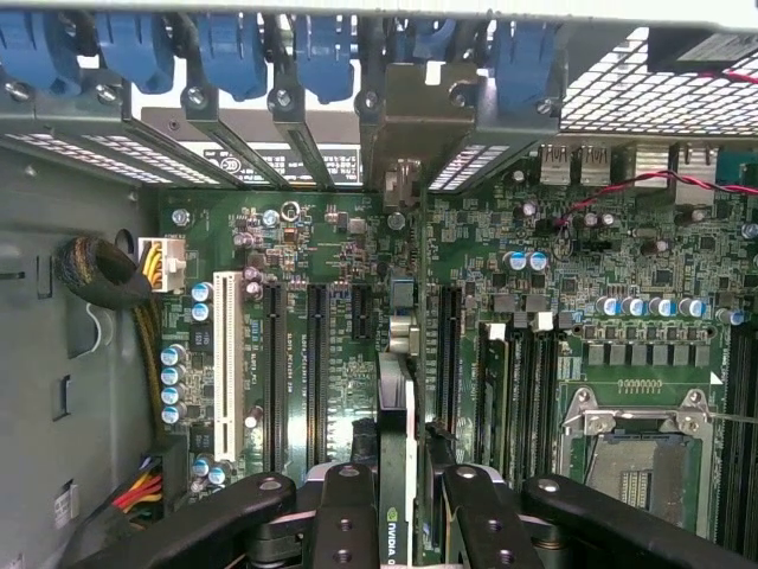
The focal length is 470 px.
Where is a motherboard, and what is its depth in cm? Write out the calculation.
Location: (564, 332)
Edge pixels: (163, 314), (749, 357)
Span in the image = √((749 - 163)² + (357 - 314)²) = 588 px
Real span ≈ 28.1 cm
Distance = focal length · real span / span in the image = 470 · 28.1 / 588 = 22.5 cm
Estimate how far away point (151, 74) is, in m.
0.099
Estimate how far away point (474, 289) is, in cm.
22.1
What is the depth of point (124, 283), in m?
0.170
